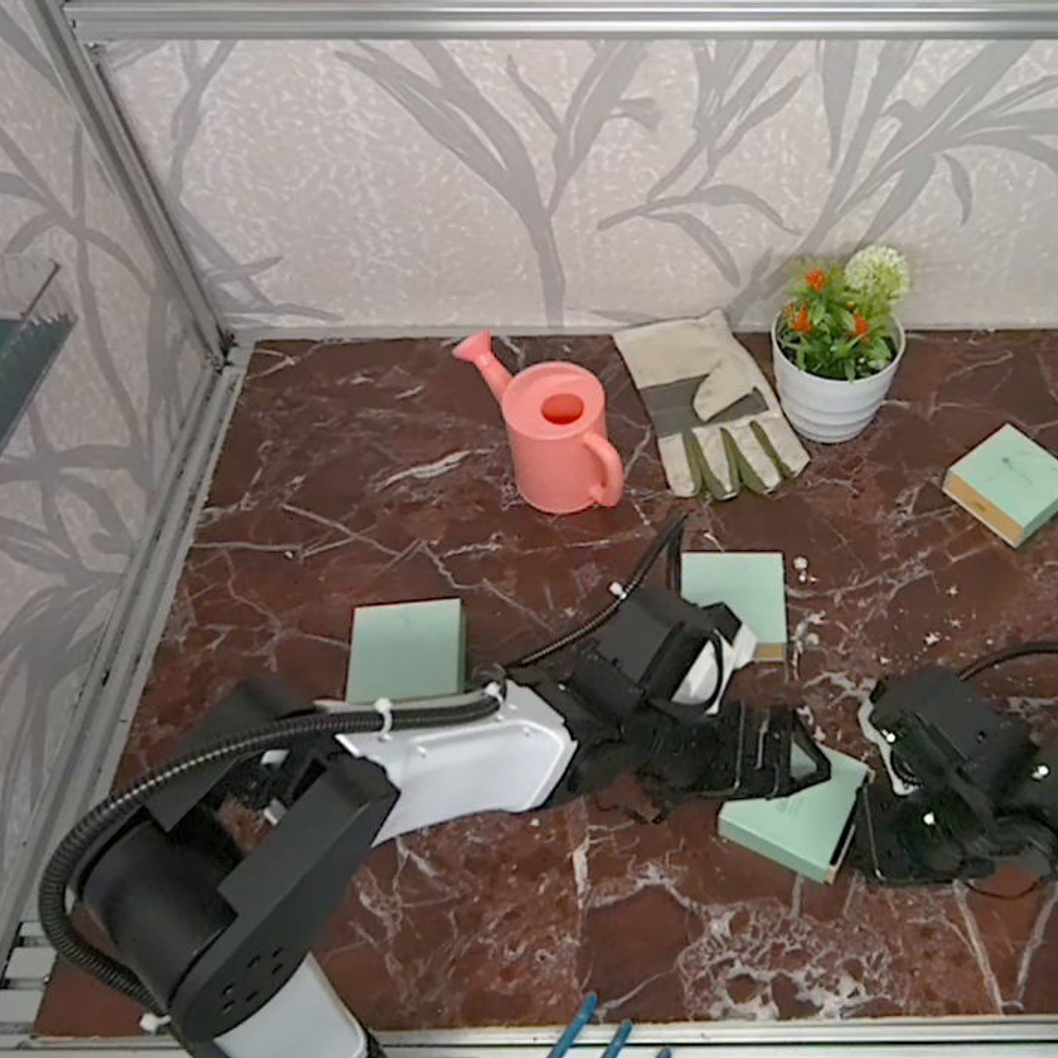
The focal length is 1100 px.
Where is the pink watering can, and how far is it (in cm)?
(564, 461), 102.3 cm
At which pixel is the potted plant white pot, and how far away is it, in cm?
(839, 336), 102.4 cm
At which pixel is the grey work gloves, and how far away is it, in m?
(721, 435), 1.130 m
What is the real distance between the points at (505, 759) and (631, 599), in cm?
16.4
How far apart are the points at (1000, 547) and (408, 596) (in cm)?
56.4
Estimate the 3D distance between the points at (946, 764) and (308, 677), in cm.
56.0
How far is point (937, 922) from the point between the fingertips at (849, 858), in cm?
7.9
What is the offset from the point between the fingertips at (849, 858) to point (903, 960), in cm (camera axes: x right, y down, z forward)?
3.5, 6.3, -3.5
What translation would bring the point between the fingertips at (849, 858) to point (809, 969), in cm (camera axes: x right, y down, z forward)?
-3.6, 6.7, -4.1
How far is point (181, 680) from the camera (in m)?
0.972
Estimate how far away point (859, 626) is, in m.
1.000
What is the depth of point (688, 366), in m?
1.205
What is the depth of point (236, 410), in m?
1.173
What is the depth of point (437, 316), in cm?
126.0
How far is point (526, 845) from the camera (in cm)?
87.9
